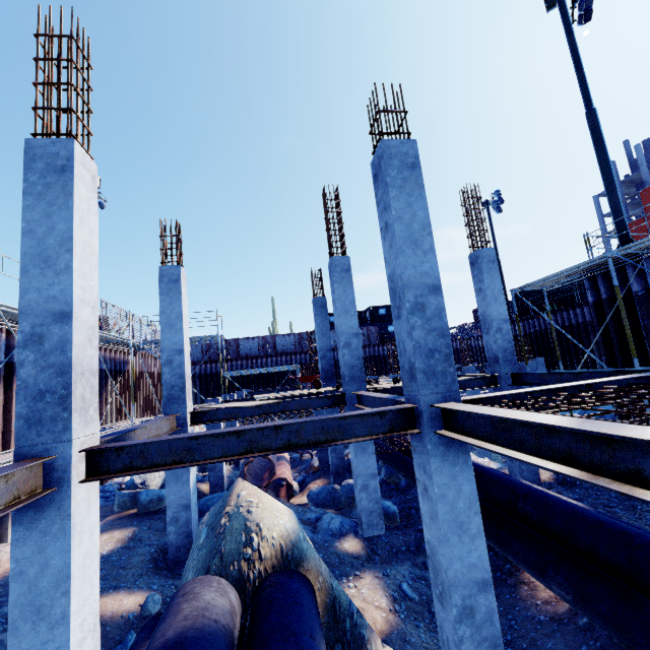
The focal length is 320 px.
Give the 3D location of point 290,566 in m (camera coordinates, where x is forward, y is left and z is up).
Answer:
(5.09, 0.53, -3.77)

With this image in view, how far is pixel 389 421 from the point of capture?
4.70 m

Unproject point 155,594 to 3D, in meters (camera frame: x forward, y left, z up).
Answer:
(6.45, 3.36, -5.35)

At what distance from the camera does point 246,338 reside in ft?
118

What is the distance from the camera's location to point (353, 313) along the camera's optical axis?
32.2 feet

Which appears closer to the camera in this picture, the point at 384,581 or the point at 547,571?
the point at 547,571

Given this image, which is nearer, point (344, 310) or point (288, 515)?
point (288, 515)

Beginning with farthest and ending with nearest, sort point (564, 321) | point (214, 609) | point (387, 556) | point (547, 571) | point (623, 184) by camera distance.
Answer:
point (623, 184), point (564, 321), point (387, 556), point (547, 571), point (214, 609)

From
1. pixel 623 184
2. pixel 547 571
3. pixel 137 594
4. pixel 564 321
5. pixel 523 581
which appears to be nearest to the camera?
pixel 547 571

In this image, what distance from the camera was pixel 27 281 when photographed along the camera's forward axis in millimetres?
4074

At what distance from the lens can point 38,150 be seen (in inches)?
172

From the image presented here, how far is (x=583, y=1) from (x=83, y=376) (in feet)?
67.0

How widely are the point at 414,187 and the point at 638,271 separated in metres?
9.92

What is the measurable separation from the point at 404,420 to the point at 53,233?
5378mm

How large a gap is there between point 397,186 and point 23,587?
22.5 ft

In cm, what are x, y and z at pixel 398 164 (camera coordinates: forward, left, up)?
(512, -116, 254)

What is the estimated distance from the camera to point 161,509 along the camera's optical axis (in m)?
11.5

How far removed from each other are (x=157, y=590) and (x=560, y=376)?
1073 cm

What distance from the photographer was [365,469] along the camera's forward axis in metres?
9.11

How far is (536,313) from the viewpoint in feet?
85.7

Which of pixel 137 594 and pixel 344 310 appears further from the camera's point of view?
pixel 344 310

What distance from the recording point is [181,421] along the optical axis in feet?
28.4

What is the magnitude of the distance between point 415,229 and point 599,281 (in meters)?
10.4
